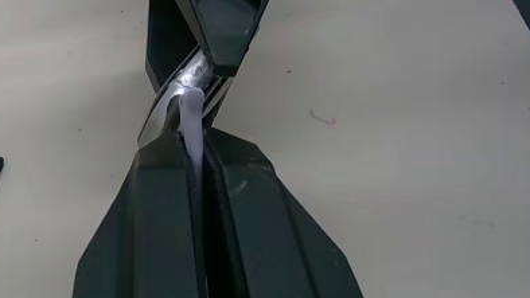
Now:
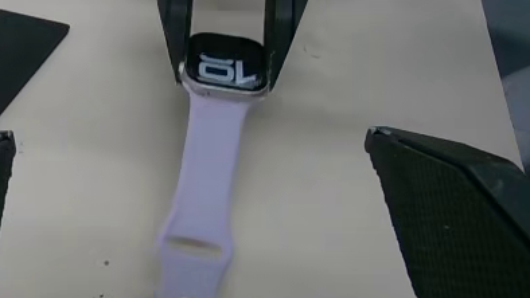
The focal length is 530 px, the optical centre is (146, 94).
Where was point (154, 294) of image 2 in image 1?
out of view
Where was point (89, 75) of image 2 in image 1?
[38, 233]
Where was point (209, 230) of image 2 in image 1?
out of view
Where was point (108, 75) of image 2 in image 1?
[62, 229]
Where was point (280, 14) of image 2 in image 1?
moved
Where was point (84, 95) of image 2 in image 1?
[36, 268]
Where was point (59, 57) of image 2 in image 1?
out of view
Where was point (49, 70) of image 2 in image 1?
out of view
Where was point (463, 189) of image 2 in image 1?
on the gripper
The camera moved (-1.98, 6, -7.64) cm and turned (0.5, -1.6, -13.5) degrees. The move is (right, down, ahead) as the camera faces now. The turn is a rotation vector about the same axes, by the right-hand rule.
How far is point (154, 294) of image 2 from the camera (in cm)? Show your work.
Same point in image 1: out of view, so can't triangulate
Depth ≈ 20.7 cm
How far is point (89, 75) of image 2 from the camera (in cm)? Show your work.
Same point in image 1: (38, 233)
Lens distortion: small
Corrected for the turn = (38, 233) rotated by (-0.5, 1.6, 13.5) degrees = (23, 210)
Disparity in y = 210 - 75 = 135 px
Pixels from centre = 210 - 94 = 116 px
Depth = (focal length * move down - pixels from centre * move ahead) / disparity = (530 * 6 - 116 * (-7.64)) / 135 = (3180 - (-886.24)) / 135 = 4066.24 / 135 = 30.1 cm
